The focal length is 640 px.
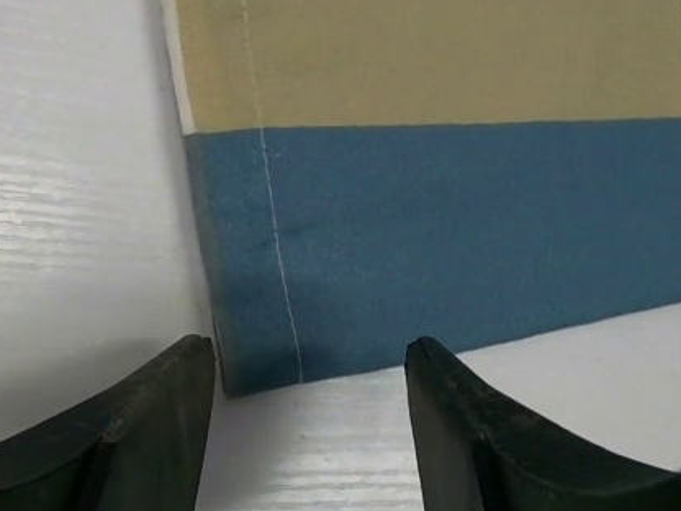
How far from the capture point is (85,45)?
0.158 meters

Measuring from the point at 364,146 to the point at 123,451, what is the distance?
0.384ft

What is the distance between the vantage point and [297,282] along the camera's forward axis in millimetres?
175

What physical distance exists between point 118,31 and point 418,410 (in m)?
0.118

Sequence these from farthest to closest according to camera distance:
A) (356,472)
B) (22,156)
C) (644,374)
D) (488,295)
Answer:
(644,374), (488,295), (356,472), (22,156)

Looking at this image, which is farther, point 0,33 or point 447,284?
point 447,284

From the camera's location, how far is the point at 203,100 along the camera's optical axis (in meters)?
0.166

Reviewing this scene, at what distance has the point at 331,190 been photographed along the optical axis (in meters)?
0.179

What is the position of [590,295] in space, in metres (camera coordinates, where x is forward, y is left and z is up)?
(0.216, -0.084, -0.014)

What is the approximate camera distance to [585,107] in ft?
0.724

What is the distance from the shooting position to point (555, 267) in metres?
0.210

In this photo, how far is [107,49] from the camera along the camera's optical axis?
160mm

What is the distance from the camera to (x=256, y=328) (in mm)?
169

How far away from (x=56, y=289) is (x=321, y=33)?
9.9cm

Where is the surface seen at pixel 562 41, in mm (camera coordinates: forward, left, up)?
(219, -75, 72)

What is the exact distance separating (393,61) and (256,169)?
0.184 ft

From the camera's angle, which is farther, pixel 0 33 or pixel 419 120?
pixel 419 120

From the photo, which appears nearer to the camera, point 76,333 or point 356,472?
point 76,333

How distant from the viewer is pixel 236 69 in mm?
171

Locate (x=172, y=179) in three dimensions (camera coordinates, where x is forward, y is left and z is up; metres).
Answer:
(0.164, 0.043, 0.019)

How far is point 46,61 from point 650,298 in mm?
205

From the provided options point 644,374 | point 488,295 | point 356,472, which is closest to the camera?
point 356,472

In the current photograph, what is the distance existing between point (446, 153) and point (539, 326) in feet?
0.210
